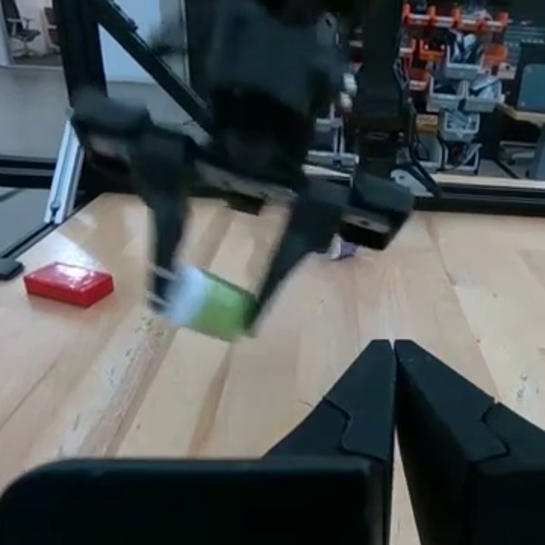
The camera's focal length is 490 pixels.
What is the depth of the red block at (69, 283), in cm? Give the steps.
Actual span ≈ 6.7 cm
Opposite edges: (30, 274), (109, 293)
Span in pixels = √((109 − 30)² + (293 − 274)²) = 81 px
Distance from the camera = focal length × actual span / span in pixels = 490 × 6.7 / 81 = 40.5 cm
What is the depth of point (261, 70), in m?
0.209
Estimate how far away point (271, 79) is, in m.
0.211
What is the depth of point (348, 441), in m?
0.062
